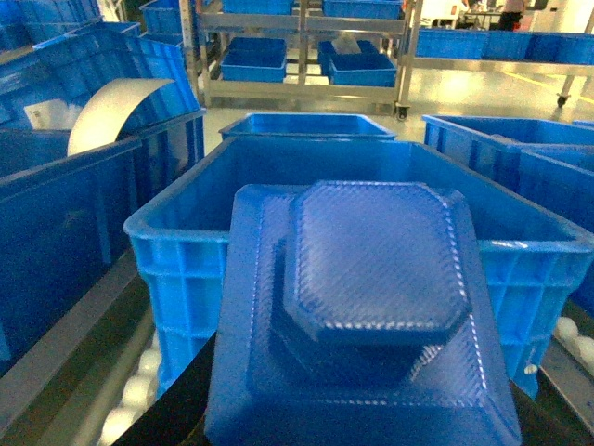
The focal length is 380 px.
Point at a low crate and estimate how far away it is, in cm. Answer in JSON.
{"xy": [487, 144], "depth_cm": 67.7}
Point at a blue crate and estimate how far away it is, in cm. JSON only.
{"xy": [551, 274], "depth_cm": 24.9}
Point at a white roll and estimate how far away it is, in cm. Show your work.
Position in the image: (139, 394)
Edges: (136, 407), (143, 375)
Size in the image = sqrt((143 - 136)^2 + (407 - 375)^2) = 33 px
Real size ≈ 3.0 cm
Depth = focal length * real size / size in the image = 380 * 3.0 / 33 = 34.5 cm
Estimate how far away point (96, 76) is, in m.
0.612
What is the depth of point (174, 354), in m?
0.279
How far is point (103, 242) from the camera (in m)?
0.505
